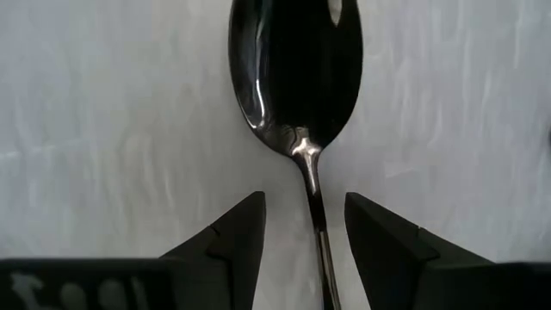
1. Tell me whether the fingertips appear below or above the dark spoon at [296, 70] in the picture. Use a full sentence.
In the picture, the fingertips are below the dark spoon at [296, 70].
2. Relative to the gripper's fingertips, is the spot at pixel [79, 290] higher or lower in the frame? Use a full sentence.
In the frame, the spot at pixel [79, 290] appears lower than the gripper's fingertips.
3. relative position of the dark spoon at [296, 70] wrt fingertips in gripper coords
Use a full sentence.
My fingers reach the dark spoon at [296, 70] once I move 0.4cm left, 5.0cm up and 0.6cm forward.
